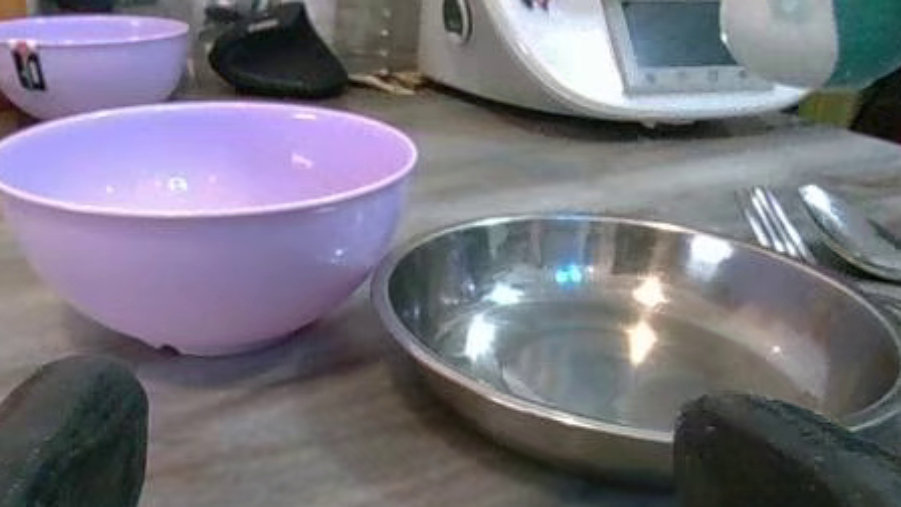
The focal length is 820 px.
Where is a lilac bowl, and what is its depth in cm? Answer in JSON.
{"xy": [202, 226], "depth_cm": 21.6}
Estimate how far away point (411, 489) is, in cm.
21.2
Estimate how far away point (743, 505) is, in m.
0.086
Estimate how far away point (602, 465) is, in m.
0.204
